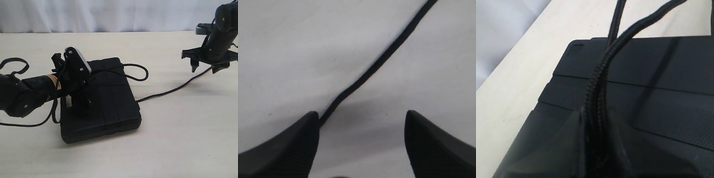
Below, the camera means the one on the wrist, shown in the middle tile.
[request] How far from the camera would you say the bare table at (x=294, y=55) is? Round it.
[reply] 7 inches
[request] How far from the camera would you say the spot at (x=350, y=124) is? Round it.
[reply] 7 inches
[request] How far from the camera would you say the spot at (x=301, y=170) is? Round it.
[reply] 3 inches
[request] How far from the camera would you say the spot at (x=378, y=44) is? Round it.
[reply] 7 inches
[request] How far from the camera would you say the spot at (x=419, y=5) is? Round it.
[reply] 7 inches
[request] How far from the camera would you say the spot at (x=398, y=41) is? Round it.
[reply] 7 inches
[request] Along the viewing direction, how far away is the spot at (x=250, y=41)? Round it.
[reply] 7 inches
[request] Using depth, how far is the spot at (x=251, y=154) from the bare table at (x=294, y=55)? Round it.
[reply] 5 inches
